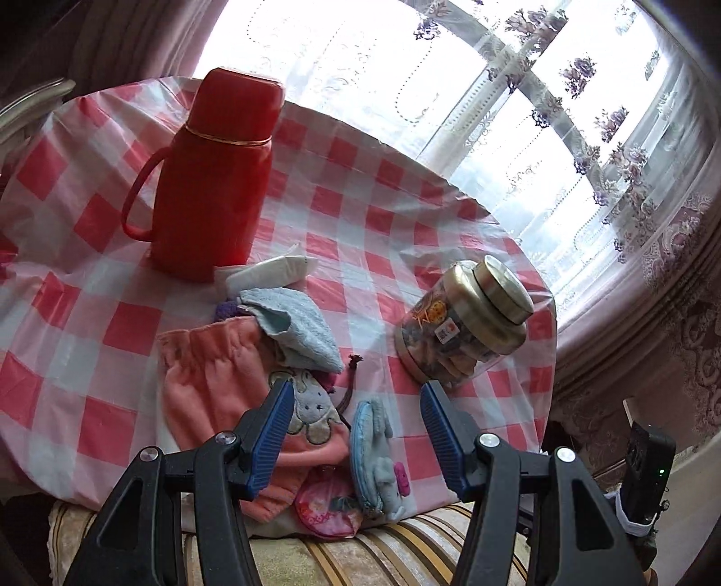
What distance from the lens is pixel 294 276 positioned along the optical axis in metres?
0.35

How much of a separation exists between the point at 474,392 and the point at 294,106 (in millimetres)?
611

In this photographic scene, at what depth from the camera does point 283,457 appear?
0.588ft

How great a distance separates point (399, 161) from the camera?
53.7 centimetres

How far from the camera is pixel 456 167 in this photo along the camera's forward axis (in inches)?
24.46

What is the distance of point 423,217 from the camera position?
1.880ft

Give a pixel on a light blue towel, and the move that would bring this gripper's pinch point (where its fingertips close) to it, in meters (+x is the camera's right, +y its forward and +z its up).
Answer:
(302, 329), offset (-0.039, 0.077, 0.021)

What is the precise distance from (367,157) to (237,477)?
57.7 centimetres

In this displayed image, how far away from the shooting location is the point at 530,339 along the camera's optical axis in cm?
45.7

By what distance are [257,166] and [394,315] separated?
286 millimetres

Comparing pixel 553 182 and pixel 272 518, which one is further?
pixel 553 182

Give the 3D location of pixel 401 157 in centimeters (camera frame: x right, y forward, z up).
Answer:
(10.1, 53.6, 33.5)

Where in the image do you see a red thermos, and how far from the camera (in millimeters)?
[212,180], 212 millimeters

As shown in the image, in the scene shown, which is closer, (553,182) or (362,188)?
(362,188)

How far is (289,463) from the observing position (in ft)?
0.59

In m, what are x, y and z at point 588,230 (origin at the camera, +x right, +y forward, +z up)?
(0.887, 0.747, 0.309)

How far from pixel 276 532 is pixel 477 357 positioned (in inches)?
11.73

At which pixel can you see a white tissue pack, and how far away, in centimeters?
(271,271), 31.3 centimeters

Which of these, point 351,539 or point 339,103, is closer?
point 351,539

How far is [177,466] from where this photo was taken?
6.4 cm

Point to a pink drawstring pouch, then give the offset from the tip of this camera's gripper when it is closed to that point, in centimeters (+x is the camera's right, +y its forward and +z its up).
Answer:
[212, 383], offset (-10.1, 4.5, -1.7)
